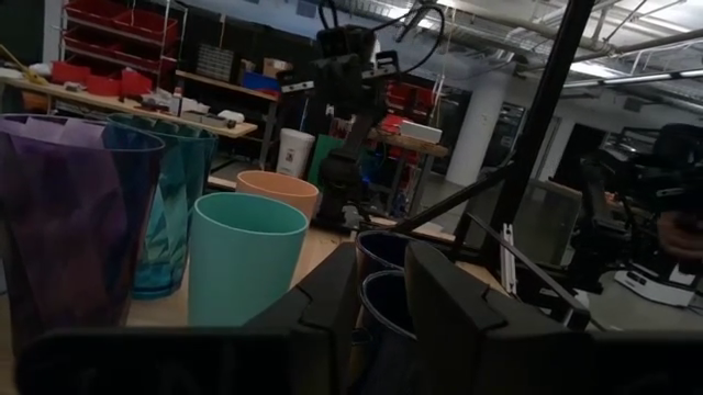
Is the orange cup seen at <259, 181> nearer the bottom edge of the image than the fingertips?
No.
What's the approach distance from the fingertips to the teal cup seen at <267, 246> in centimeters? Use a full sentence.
Measured along the approach axis, the fingertips are short of the teal cup seen at <267, 246> by 10 centimetres.
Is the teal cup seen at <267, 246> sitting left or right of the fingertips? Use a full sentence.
To reach the teal cup seen at <267, 246>, the hand has to go left.
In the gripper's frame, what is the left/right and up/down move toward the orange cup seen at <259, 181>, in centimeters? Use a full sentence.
The in-plane displacement from the gripper axis to the orange cup seen at <259, 181> amounts to 10 centimetres to the left and 4 centimetres down.
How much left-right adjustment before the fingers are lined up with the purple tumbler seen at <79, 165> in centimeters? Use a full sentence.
The lateral offset of the purple tumbler seen at <79, 165> from the gripper fingertips is 17 centimetres to the left.
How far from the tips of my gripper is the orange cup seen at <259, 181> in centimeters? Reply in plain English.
Distance from the fingertips to the orange cup seen at <259, 181>: 26 centimetres.
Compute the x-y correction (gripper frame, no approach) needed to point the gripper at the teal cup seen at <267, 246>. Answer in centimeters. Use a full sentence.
Aligning the claw with the teal cup seen at <267, 246> in the gripper frame takes 6 centimetres to the left and 5 centimetres down.
